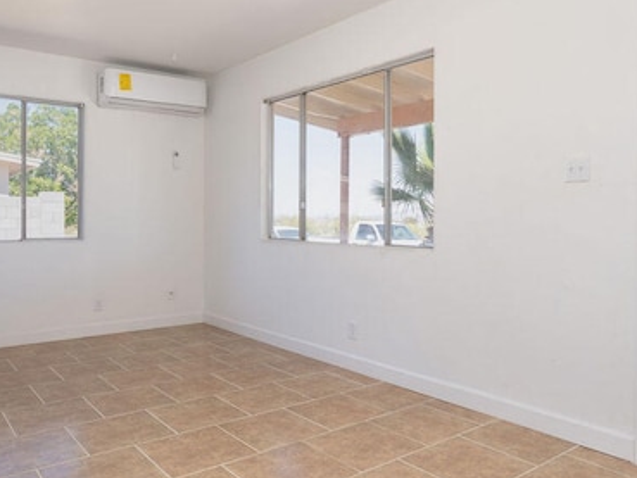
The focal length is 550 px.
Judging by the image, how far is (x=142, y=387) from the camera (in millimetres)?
3712

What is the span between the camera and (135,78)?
5293 millimetres

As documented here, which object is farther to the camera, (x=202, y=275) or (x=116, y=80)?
(x=202, y=275)

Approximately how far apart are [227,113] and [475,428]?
403 cm

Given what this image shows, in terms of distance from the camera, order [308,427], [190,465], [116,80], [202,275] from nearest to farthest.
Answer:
[190,465] < [308,427] < [116,80] < [202,275]

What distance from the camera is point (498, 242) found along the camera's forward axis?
3170 millimetres

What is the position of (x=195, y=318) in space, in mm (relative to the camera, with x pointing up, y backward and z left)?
(-897, -6056, 1376)

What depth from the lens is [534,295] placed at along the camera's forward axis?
118 inches

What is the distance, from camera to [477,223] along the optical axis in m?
3.28

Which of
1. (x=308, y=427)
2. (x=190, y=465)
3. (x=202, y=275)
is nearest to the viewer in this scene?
(x=190, y=465)

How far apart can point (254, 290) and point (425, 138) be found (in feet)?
7.77

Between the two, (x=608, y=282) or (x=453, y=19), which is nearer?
(x=608, y=282)

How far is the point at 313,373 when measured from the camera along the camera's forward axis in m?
4.08

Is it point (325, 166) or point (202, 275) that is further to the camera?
point (202, 275)

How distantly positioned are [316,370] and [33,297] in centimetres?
281

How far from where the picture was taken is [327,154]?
15.3 feet

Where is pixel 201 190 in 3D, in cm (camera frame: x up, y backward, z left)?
(53, -608, 130)

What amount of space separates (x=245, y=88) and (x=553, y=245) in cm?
351

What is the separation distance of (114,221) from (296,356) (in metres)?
2.37

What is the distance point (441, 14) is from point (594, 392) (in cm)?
241

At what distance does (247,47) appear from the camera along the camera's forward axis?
194 inches

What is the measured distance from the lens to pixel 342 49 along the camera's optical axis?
427 cm

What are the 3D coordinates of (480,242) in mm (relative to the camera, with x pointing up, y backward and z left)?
(-26, -3260, -963)
